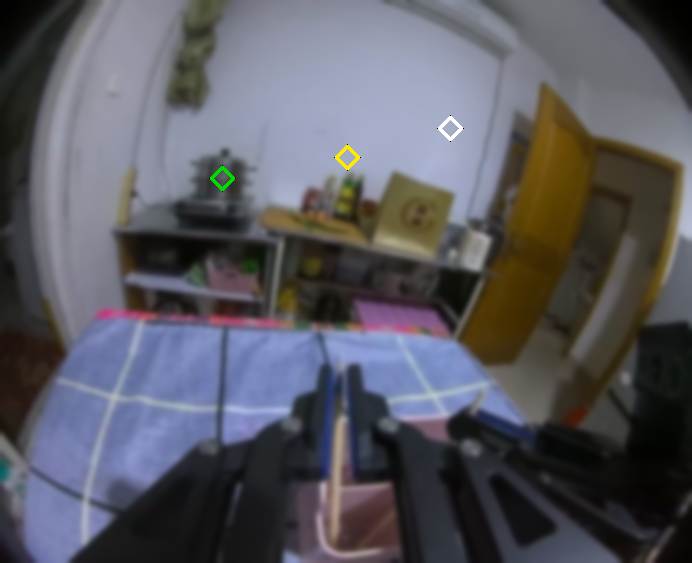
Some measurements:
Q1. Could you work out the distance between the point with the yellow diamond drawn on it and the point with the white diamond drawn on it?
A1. 0.66 meters

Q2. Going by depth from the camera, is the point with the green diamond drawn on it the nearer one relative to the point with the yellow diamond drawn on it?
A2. yes

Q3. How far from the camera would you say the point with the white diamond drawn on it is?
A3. Depth: 1.23 meters.

